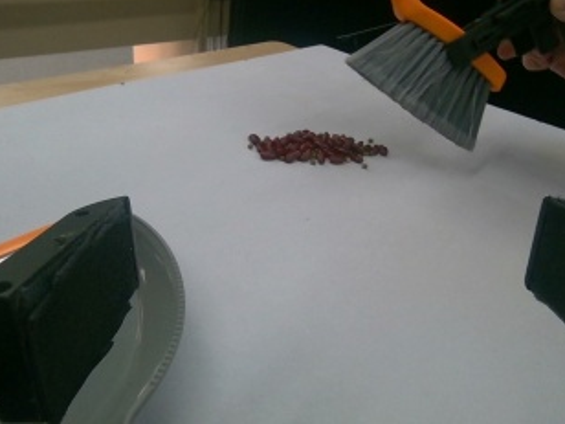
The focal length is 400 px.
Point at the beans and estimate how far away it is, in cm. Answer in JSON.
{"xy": [312, 147], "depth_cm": 38.0}
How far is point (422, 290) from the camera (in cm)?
25.0
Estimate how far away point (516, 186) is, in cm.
38.5
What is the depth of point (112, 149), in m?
0.330
